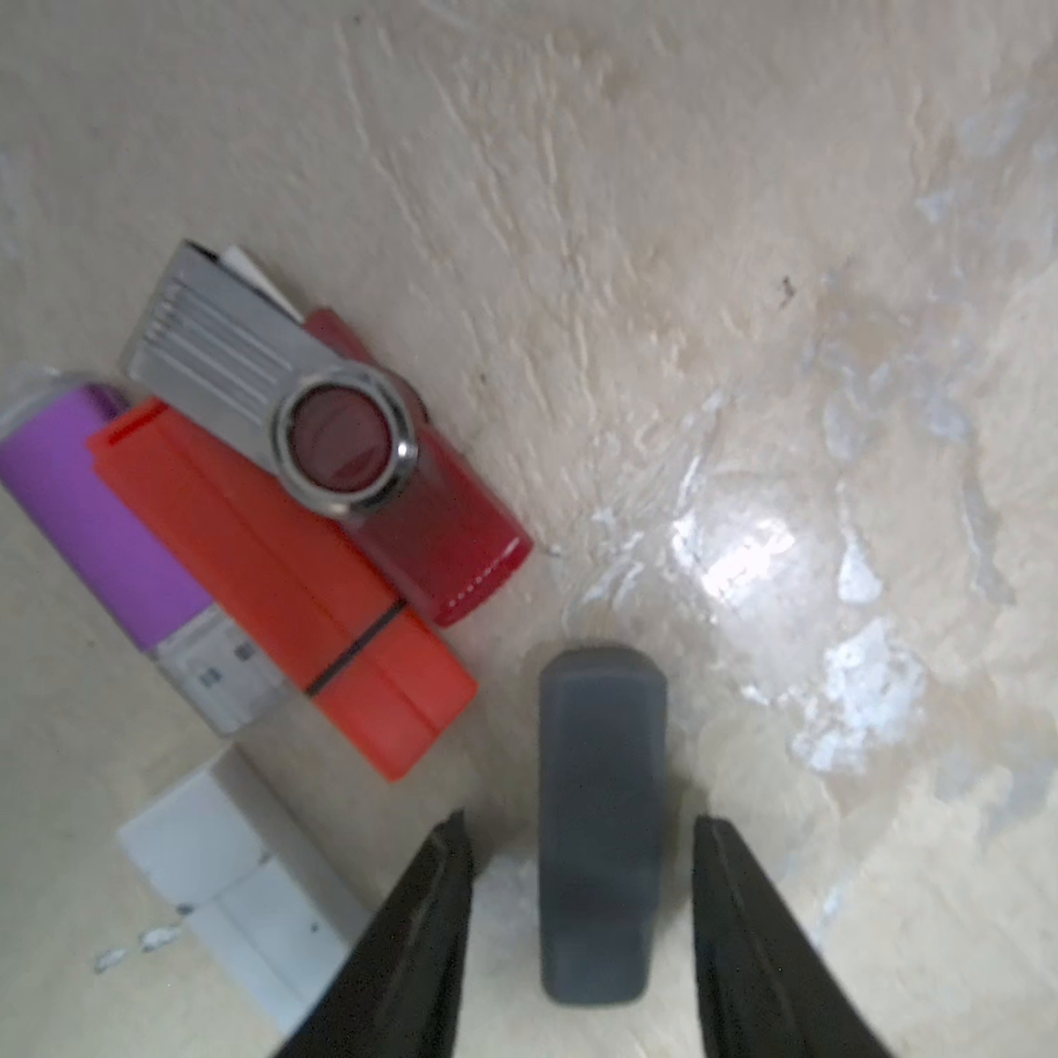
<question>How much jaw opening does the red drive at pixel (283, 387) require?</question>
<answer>About 1.8 centimetres</answer>
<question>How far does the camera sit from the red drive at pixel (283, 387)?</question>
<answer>About 7.3 centimetres</answer>
